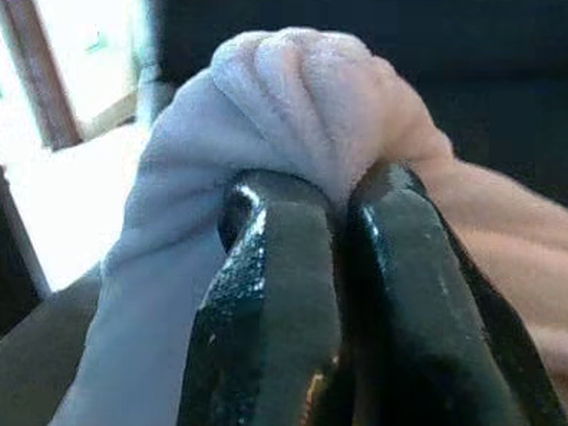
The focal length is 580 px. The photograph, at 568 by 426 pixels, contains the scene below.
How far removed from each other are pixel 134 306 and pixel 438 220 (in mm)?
66

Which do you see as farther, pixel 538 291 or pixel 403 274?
pixel 538 291

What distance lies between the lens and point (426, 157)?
0.117 metres

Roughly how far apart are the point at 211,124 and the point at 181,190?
0.049ft

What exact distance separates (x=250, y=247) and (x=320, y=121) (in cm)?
3.3

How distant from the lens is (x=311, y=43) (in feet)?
0.330

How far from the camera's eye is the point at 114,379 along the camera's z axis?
0.115 meters

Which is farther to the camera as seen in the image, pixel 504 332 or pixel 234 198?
pixel 234 198

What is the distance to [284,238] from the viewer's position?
0.067 m

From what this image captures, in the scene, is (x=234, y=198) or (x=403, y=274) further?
(x=234, y=198)

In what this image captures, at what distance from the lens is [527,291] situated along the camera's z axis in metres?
0.103

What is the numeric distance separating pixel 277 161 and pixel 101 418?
6.4 centimetres

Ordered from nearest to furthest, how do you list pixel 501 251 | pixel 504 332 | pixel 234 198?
pixel 504 332
pixel 234 198
pixel 501 251

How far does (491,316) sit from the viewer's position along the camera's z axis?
0.062 meters

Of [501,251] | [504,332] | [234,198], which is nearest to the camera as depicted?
[504,332]

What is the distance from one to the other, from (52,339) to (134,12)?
1.265ft

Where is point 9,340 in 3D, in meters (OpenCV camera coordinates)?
(-0.272, 0.125, 0.573)

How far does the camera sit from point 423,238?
0.069m

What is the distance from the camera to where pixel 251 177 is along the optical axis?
9.2 cm

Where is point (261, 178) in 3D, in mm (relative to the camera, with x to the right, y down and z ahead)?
(-4, -5, 89)

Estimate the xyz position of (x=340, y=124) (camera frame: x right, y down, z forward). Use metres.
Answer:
(0.009, -0.014, 0.091)

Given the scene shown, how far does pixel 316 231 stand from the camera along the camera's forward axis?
7.0cm

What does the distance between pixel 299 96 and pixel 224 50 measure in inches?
0.75
